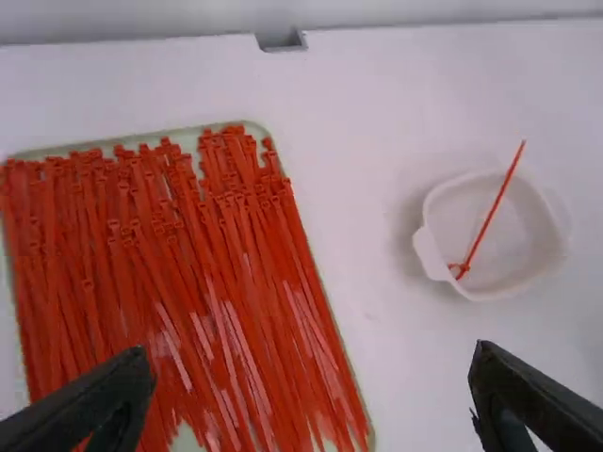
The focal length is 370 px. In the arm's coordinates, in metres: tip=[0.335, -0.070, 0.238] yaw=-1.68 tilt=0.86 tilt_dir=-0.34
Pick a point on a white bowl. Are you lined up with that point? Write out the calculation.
White bowl: pixel (537, 273)
Spot straight below the gripper: (236, 372)
Offset right in the picture: about 0.345 m
Offset up in the picture: about 0.107 m
Picture right, in the arm's axes = (cos(yaw), sin(yaw)) = (cos(-1.68), sin(-1.68)) = (-0.109, -0.994)
Picture up, in the arm's axes = (-sin(yaw), cos(yaw)) = (0.994, -0.109)
Move = offset right * picture right + offset up * picture up = 0.345 * (-0.109, -0.994) + 0.107 * (0.994, -0.109) = (0.069, -0.355) m
Target = tip + move = (0.335, -0.070) + (0.069, -0.355) = (0.404, -0.425) m
Length of the move = sqrt(0.069^2 + (-0.355)^2) = 0.362 m
Lined up (within 0.02 m)? 0.362 >= 0.02, so no
